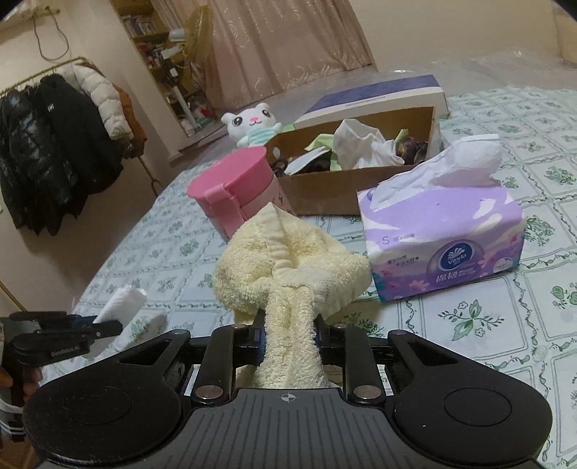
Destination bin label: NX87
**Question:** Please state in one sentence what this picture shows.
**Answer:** The picture shows a black gripper in front of a crumpled cream-coloured cloth on a table with a leafy-patterned covering, with a purple tissue pack, a pink container and an open brown box behind it.

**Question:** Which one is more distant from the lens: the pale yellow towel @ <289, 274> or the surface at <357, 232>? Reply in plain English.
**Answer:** The surface at <357, 232>, by depth.

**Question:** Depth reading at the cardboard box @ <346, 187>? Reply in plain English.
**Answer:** Roughly 306 millimetres.

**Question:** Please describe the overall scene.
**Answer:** A table with a light, leaf-patterned covering holds a crumpled cream-coloured cloth, a pink container, a tissue pack and an open brown box containing assorted items. A black gripper is visible in the foreground, and another black device holding a white object appears at the left. Dark jackets hang in the background on the left.

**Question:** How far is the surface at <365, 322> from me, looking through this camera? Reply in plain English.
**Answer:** Estimated at 217 millimetres.

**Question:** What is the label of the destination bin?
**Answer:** The destination bin is labelled NX87.

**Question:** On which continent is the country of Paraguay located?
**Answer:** Paraguay is located in South America.

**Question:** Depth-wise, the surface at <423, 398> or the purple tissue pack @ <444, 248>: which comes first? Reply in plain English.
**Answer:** The surface at <423, 398> is nearer.

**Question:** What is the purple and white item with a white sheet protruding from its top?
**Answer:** It is a pack of tissues.

